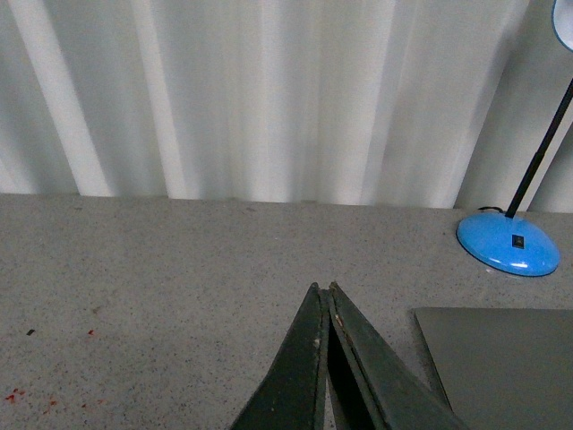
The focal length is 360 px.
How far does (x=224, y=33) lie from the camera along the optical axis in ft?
1.64

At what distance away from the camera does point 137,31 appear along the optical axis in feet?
1.58

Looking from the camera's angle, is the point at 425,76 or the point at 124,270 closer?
the point at 124,270

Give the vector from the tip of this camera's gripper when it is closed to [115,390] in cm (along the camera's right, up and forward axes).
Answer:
(-16.8, -13.7, 22.8)

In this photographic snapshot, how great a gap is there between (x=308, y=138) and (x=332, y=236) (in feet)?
0.55

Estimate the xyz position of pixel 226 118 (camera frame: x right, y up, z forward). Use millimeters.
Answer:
(-95, 163, 573)

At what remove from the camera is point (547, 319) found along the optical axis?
1.366 feet

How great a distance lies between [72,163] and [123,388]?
42.7cm

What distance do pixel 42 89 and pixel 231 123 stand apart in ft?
0.93

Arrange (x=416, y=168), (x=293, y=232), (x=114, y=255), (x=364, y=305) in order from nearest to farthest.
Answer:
1. (x=364, y=305)
2. (x=114, y=255)
3. (x=293, y=232)
4. (x=416, y=168)

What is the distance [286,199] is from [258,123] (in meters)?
0.15

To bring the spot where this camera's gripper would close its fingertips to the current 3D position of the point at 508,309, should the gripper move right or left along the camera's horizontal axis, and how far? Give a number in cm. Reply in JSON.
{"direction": "right", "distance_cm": 25.7}

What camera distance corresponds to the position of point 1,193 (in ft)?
2.06

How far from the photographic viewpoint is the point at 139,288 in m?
0.44

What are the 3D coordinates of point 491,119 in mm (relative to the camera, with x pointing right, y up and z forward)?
(336, 164, 579)

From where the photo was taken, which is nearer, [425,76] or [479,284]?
[479,284]

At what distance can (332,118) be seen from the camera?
0.56m

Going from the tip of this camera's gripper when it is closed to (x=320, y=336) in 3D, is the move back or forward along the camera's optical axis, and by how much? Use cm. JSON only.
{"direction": "back", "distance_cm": 2.6}

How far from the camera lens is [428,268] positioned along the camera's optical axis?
490 mm

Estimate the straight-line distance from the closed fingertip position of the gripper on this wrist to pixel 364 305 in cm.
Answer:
34.7

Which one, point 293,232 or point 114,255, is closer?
point 114,255

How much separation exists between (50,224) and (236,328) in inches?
14.46

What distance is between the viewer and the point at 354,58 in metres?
0.49

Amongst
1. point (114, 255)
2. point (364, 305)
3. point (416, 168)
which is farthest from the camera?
point (416, 168)

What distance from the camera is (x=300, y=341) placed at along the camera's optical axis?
7.4cm

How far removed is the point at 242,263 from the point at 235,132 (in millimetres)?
224

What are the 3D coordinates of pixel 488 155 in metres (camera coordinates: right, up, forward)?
(0.350, 0.112, 0.615)
